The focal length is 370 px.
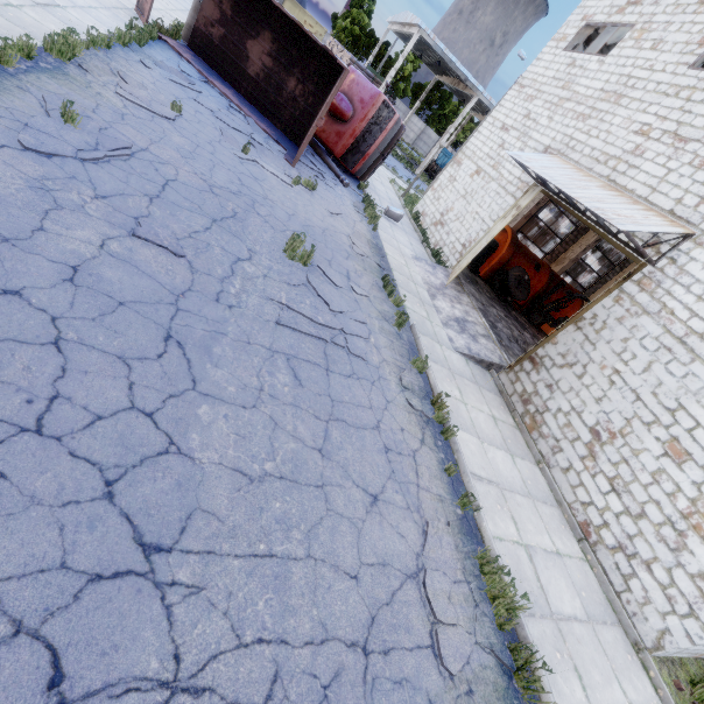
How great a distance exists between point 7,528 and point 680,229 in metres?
11.6

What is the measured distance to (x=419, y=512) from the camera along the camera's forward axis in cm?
506

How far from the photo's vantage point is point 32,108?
18.8ft

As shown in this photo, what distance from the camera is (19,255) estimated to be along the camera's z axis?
12.9 feet

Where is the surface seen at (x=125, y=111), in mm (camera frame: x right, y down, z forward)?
(-4603, -4883, 7586)

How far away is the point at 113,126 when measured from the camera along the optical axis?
6.90 metres

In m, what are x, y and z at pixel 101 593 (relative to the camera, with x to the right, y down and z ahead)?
(-1.73, 1.68, 2.58)

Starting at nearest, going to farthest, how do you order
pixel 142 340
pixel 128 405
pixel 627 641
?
pixel 128 405 < pixel 142 340 < pixel 627 641

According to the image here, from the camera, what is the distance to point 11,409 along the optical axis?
9.75ft

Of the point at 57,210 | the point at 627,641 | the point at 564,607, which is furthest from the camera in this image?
the point at 627,641

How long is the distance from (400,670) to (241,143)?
11991mm

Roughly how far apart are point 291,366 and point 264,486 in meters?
1.97

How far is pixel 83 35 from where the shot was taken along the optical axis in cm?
884

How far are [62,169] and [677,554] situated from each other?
11417mm

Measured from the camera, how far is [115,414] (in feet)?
11.3

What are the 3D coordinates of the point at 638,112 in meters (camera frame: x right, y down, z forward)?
(8.09, -6.77, 10.57)

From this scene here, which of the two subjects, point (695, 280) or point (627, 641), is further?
point (695, 280)

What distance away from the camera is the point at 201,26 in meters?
13.3

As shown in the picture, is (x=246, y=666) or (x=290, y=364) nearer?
(x=246, y=666)

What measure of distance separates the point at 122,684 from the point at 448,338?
9.38 meters

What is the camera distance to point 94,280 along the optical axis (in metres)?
4.32

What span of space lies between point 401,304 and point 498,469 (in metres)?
4.43

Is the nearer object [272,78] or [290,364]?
[290,364]
